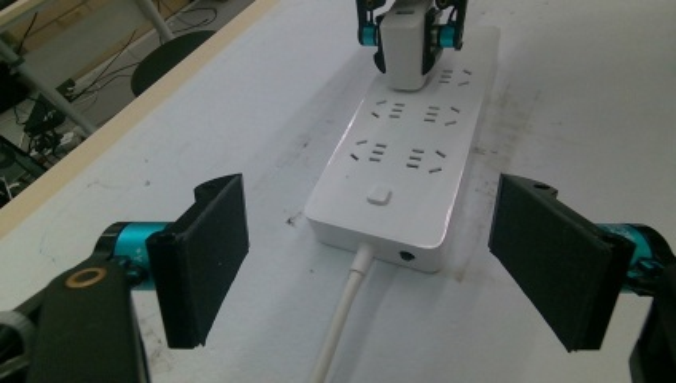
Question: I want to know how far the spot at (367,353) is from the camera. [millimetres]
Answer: Around 185 millimetres.

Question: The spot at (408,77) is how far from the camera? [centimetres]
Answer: Approximately 24.9 centimetres.

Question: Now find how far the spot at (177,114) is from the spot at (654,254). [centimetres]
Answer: Around 39.4 centimetres.

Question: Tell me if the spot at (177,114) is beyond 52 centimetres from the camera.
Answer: Nope

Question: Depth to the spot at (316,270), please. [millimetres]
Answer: I'd estimate 222 millimetres.

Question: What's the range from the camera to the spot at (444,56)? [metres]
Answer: Maybe 0.277 metres.

